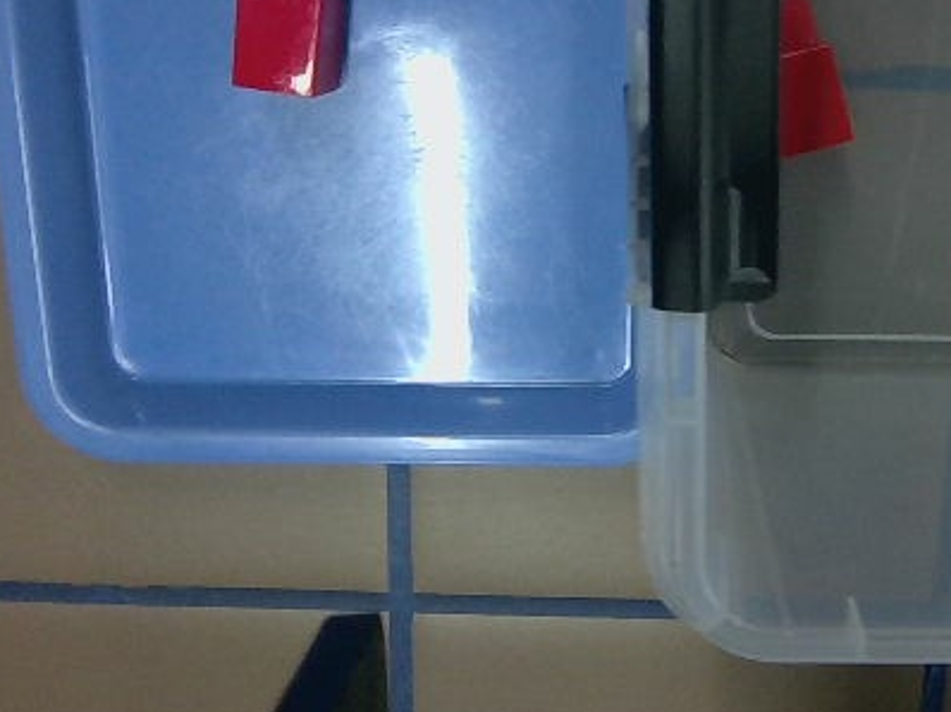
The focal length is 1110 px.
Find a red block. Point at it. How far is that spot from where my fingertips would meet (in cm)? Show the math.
Where the fingertips would meet: pixel (718, 631), depth ≈ 16.0 cm
Red block: pixel (287, 25), depth ≈ 40.6 cm
Ahead = object depth − fingertip depth = 40.6 − 16.0 = 24.6 cm
Right of the fingertips ≈ -13.9 cm
Down from the fingertips ≈ -13.4 cm
Total distance = √(ahead² + right² + down²) = √(24.6² + (-13.9)² + (-13.4)²) = 31.3 cm
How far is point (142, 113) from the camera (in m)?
0.442
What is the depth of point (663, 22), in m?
0.263
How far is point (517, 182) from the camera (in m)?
0.450
